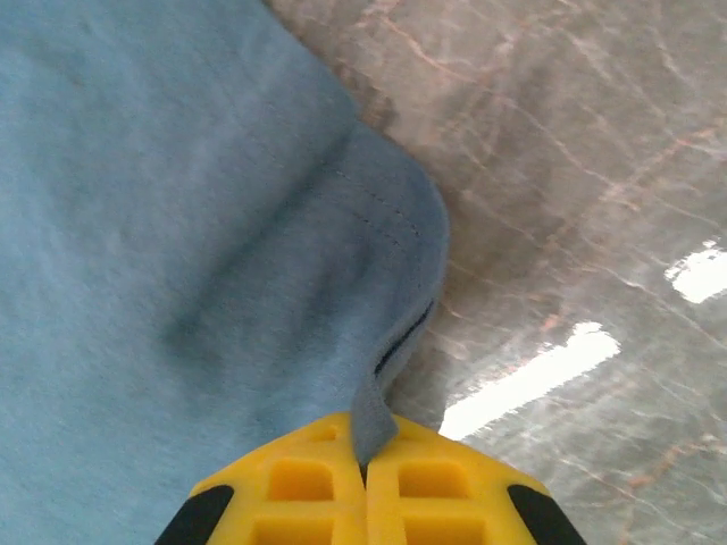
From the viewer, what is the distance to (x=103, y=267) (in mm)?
133

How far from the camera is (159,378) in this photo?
0.464ft

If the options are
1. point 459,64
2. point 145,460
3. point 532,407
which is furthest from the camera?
point 145,460

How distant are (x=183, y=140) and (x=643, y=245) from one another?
0.385 ft

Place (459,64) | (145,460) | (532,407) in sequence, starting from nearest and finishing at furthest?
1. (459,64)
2. (532,407)
3. (145,460)

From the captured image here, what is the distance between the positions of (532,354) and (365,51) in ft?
0.282

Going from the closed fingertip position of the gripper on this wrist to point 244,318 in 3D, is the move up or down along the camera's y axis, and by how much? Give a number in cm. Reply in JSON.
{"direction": "up", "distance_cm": 2.1}

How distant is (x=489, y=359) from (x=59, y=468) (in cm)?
16.4

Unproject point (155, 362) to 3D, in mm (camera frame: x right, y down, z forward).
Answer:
(-67, 30, 140)

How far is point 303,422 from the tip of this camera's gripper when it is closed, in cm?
4.7

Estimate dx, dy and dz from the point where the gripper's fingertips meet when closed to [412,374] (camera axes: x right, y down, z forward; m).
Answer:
(0.012, -0.005, 0.032)

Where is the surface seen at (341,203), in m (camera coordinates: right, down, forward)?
(-0.007, -0.017, 0.115)

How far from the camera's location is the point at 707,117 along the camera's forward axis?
91 mm

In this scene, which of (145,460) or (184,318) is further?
(145,460)

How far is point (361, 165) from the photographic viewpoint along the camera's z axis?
111 mm

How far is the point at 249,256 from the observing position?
0.407 ft

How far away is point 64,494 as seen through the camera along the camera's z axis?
169 mm

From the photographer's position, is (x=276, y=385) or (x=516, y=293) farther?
(x=276, y=385)

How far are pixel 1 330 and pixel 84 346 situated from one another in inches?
1.36

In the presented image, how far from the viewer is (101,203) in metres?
0.128

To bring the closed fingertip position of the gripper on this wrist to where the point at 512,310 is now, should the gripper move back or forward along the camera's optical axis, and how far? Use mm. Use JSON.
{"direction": "forward", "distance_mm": 20}

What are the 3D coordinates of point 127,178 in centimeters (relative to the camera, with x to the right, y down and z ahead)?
(-6.8, -2.5, 12.4)

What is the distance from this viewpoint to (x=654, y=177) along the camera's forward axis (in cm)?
9.7

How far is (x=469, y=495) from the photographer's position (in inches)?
2.54

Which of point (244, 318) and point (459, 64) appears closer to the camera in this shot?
point (459, 64)

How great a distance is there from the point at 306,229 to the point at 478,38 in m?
0.061

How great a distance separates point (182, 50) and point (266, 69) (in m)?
0.023
